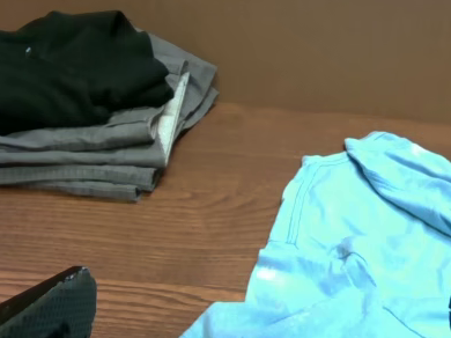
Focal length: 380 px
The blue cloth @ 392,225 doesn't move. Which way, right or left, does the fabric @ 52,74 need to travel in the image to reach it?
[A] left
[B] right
B

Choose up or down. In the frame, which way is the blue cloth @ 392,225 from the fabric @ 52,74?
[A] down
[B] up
A

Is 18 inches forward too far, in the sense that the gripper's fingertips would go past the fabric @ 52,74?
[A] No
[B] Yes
B

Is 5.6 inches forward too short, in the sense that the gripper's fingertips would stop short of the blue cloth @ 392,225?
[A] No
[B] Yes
B

